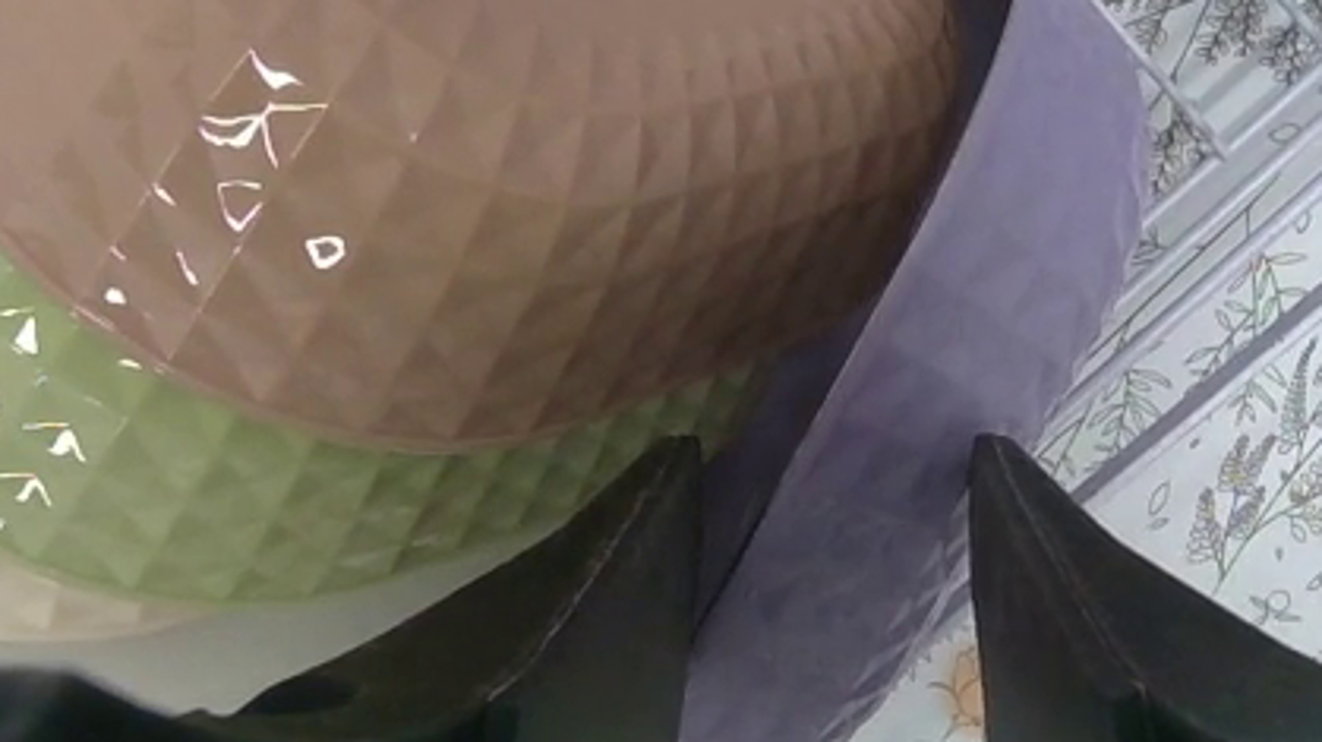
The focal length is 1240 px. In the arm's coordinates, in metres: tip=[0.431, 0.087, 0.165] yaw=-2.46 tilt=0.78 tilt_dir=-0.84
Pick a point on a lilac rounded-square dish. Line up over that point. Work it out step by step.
Lilac rounded-square dish: pixel (982, 326)
Spot straight below the gripper: (835, 470)
Offset right in the image ≈ 0.017 m
Offset up in the image ≈ 0.017 m
Image right, in the arm's axes = (cos(yaw), sin(yaw)) = (cos(-2.46), sin(-2.46)) = (-0.777, -0.630)
Image up, in the arm's axes = (-sin(yaw), cos(yaw)) = (0.630, -0.777)
Move = offset right · image right + offset up · image up = 0.017 · (-0.777, -0.630) + 0.017 · (0.630, -0.777) = (-0.002, -0.024) m
New position = tip + move = (0.431, 0.087) + (-0.002, -0.024) = (0.429, 0.063) m
Length of the move = √((-0.002)² + (-0.024)²) = 0.024 m
Lined up already (within 0.02 m)? 0.024 ≥ 0.02, so no
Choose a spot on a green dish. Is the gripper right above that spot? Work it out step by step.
Green dish: pixel (29, 437)
Spot straight below the gripper: (835, 470)
Offset right in the image ≈ -0.077 m
Offset up in the image ≈ 0.010 m
Image right, in the arm's axes = (cos(yaw), sin(yaw)) = (cos(-2.46), sin(-2.46)) = (-0.777, -0.630)
Image up, in the arm's axes = (-sin(yaw), cos(yaw)) = (0.630, -0.777)
Move = offset right · image right + offset up · image up = -0.077 · (-0.777, -0.630) + 0.010 · (0.630, -0.777) = (0.066, 0.041) m
New position = tip + move = (0.431, 0.087) + (0.066, 0.041) = (0.497, 0.128) m
Length of the move = √(0.066² + 0.041²) = 0.078 m
Lined up (within 0.02 m)? 0.078 ≥ 0.02, so no
